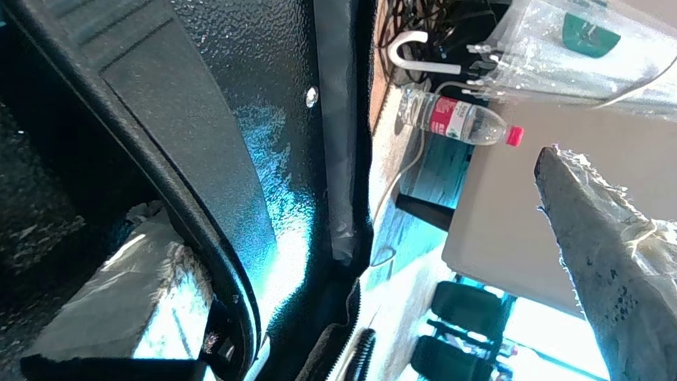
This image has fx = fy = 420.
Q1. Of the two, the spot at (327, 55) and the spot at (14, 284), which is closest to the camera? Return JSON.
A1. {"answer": "spot at (14, 284)"}

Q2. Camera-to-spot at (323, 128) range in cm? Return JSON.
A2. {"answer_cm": 40.5}

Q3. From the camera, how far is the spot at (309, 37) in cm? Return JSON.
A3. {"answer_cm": 35.3}

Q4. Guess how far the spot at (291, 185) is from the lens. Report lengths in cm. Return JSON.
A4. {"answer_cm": 39.5}

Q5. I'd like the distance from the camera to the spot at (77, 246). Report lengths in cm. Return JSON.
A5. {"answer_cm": 23.5}

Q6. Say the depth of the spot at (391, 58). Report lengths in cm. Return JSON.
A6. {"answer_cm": 52.1}

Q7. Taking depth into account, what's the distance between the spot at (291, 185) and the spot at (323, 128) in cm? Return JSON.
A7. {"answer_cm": 6.3}

